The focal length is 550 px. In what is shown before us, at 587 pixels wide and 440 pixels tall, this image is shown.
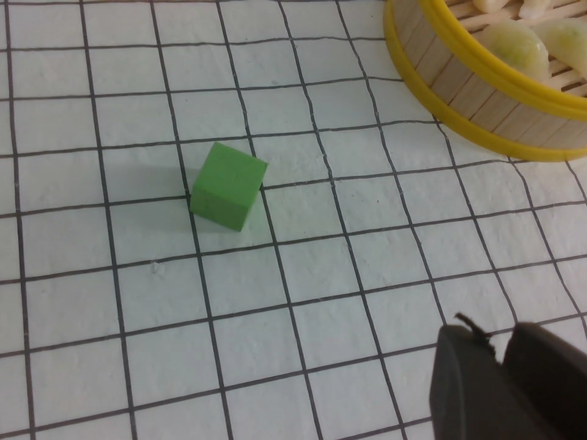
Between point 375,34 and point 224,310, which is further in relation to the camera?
point 375,34

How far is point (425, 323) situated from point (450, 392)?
0.851 ft

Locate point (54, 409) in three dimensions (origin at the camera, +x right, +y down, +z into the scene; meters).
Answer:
(-0.122, 0.096, 0.277)

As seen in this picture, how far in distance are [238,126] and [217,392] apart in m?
0.177

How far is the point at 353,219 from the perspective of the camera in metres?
0.371

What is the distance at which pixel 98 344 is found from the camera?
0.971ft

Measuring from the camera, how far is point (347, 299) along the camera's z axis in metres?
0.344

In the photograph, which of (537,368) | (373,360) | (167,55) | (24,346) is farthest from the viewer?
(167,55)

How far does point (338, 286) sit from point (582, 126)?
7.99 inches

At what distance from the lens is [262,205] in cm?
35.7

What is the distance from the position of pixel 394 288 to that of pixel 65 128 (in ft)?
0.761

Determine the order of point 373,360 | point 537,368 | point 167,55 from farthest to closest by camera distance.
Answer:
1. point 167,55
2. point 373,360
3. point 537,368

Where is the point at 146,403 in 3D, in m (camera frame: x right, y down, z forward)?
(-0.078, 0.097, 0.290)

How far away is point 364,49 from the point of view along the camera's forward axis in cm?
43.8

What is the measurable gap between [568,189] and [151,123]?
31.4cm

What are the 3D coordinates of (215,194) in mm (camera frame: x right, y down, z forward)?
(-44, -14, 310)

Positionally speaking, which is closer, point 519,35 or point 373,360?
point 373,360

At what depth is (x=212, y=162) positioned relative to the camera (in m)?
0.316

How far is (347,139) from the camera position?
1.302 ft

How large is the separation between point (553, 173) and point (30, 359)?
386mm

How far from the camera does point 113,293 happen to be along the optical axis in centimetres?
30.9

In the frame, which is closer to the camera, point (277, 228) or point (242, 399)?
point (242, 399)

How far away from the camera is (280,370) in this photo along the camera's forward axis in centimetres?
31.5
